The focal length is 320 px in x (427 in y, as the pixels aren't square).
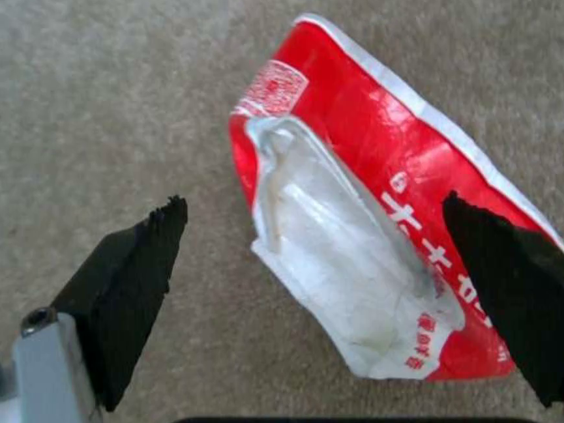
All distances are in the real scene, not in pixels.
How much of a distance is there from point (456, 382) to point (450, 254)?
4.9 centimetres

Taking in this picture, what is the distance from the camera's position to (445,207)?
122 millimetres

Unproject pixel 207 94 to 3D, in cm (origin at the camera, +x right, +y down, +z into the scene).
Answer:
(-4.3, -5.1, 18.3)

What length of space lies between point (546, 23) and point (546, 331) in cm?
15.2

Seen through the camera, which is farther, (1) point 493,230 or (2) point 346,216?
(2) point 346,216

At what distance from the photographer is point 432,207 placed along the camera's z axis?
138 mm

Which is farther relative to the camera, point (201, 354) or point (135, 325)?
point (201, 354)

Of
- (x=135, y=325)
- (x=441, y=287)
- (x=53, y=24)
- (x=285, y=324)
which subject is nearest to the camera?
(x=135, y=325)

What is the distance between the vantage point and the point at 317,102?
0.16 meters

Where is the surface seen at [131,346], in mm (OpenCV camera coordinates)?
(-41, 27, 86)

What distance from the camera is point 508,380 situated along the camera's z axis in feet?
0.46

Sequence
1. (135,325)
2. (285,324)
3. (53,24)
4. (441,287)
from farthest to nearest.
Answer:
(53,24)
(285,324)
(441,287)
(135,325)

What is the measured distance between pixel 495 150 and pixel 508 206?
0.03m

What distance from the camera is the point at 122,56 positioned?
0.637 feet

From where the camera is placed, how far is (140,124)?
0.610 ft

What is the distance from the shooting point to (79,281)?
0.08 meters

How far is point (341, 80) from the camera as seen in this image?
0.515 ft

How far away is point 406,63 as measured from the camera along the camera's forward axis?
0.17 metres

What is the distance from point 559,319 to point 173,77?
19.1 cm

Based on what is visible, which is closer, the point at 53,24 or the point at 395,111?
the point at 395,111

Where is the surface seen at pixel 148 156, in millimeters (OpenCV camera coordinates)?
(-76, -24, 183)

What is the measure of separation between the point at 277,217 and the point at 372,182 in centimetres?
4.6

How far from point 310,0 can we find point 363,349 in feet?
0.48
